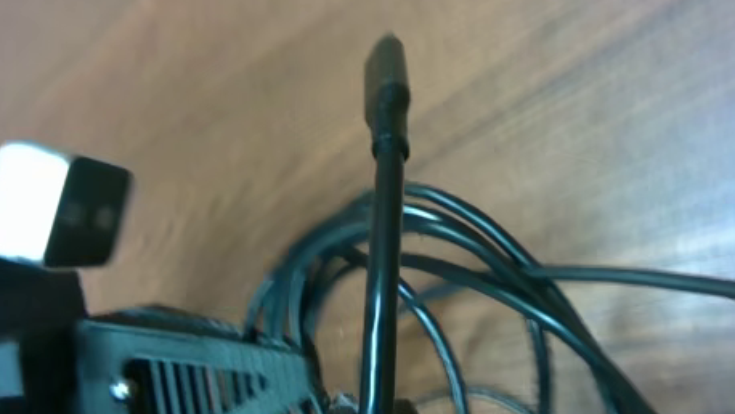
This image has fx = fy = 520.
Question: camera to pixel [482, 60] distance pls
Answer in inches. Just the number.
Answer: 11

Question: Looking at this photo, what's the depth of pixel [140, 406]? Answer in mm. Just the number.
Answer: 178

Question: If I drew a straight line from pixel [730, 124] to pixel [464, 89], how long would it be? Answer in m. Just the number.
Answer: 0.13

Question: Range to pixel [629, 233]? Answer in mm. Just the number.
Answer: 221

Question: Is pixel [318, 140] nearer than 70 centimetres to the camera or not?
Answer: yes

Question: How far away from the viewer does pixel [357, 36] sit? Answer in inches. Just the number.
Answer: 13

